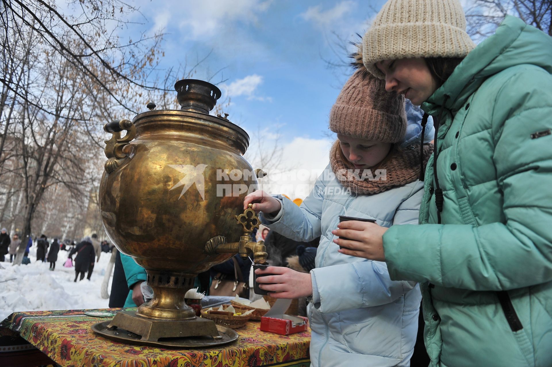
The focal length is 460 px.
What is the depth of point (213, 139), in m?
1.364
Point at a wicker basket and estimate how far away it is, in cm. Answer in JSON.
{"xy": [228, 318], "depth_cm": 151.6}
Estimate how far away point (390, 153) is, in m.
1.428
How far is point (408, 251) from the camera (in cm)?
95.5
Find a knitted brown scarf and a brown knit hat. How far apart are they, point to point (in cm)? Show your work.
Knitted brown scarf: pixel (392, 165), depth ≈ 138.6 cm
Brown knit hat: pixel (368, 108), depth ≈ 135.6 cm
Gap across the image ≈ 18.5 cm
Depth gap = 138.6 - 135.6 = 3.0 cm
Distance = sqrt(gap across the image^2 + depth gap^2) = sqrt(18.5^2 + 3.0^2) = 18.7 cm
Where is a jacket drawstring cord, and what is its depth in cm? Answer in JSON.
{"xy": [435, 156], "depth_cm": 110.0}
